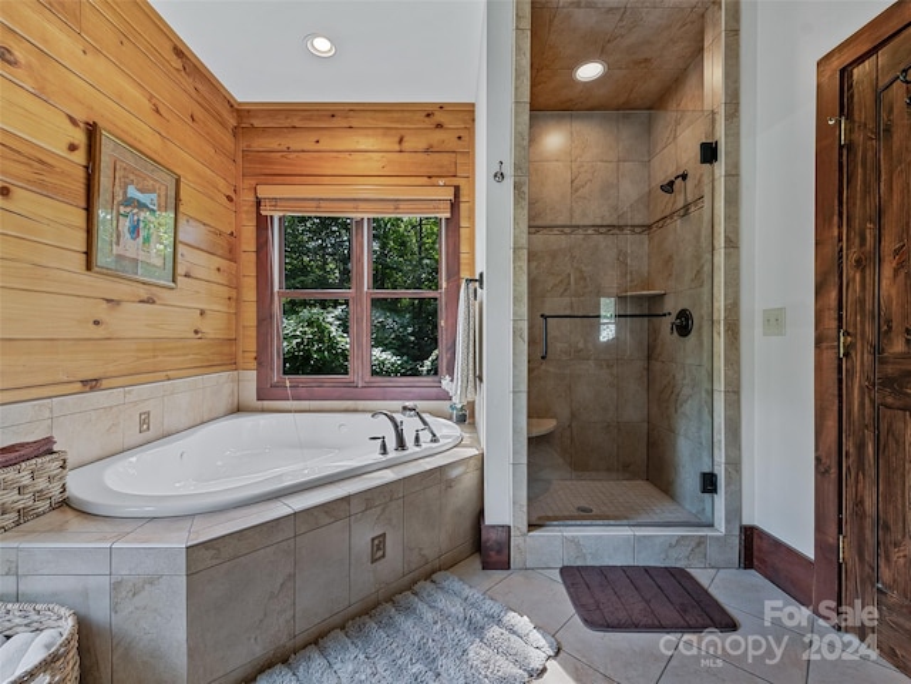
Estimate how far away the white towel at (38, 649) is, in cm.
102.9
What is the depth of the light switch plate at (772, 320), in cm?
179.3
